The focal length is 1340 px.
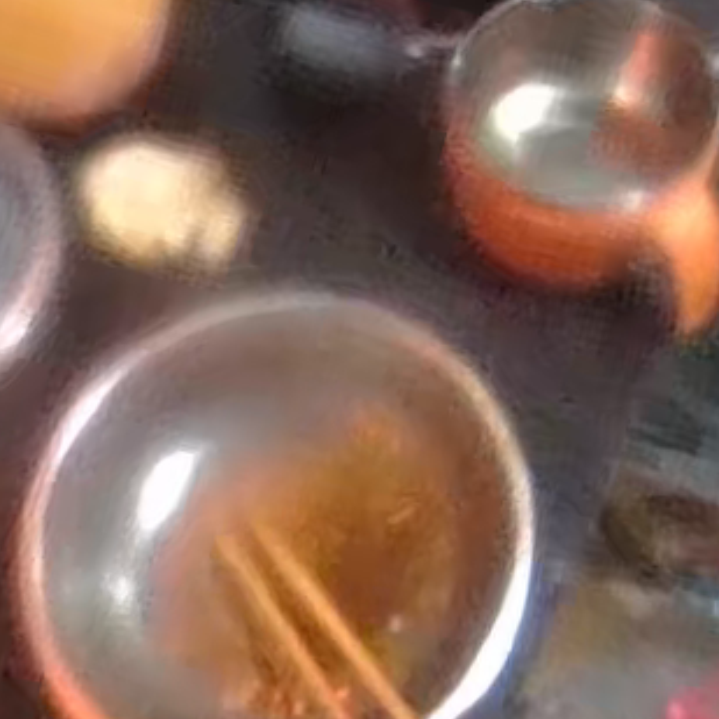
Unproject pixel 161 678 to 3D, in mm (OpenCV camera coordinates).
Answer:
(-85, 137, 615)

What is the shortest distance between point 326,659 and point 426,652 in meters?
0.046

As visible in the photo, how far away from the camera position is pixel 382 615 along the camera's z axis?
0.640 m

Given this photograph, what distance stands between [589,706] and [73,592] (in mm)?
757

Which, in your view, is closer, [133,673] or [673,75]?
[133,673]

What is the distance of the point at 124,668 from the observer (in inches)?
23.86

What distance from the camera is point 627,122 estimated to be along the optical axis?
0.719 metres

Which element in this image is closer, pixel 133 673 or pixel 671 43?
pixel 133 673

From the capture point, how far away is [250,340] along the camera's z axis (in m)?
0.657

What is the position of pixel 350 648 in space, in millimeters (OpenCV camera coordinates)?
(-3, 129, 630)

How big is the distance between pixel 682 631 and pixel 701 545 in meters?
0.201

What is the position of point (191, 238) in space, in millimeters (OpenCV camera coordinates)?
(-91, -66, 732)

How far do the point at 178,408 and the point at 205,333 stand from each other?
1.48 inches

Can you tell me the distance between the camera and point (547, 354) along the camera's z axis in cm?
99.5

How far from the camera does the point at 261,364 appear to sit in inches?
25.94

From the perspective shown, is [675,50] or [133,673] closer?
[133,673]

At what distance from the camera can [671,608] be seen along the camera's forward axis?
1.371 metres

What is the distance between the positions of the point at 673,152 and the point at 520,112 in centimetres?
9.0

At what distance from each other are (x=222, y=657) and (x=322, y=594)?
0.055 m

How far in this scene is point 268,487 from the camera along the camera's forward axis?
2.157 ft

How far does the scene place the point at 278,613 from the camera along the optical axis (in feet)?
2.098
